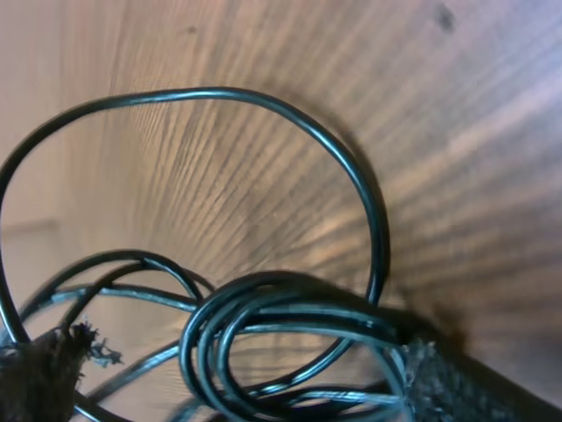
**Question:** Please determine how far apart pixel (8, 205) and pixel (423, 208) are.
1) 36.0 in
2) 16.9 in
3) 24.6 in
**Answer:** 1

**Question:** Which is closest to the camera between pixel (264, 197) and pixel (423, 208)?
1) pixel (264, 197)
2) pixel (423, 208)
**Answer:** 2

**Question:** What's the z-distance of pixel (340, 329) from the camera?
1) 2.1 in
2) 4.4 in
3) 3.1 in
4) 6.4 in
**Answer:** 2

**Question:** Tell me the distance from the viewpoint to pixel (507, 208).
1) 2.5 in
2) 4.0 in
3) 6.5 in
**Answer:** 2

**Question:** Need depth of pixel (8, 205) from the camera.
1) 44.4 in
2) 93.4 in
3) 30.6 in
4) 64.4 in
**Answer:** 3

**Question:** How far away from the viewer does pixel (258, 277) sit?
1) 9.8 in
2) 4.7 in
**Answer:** 2

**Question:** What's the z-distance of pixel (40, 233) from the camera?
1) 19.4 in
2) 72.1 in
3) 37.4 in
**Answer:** 3

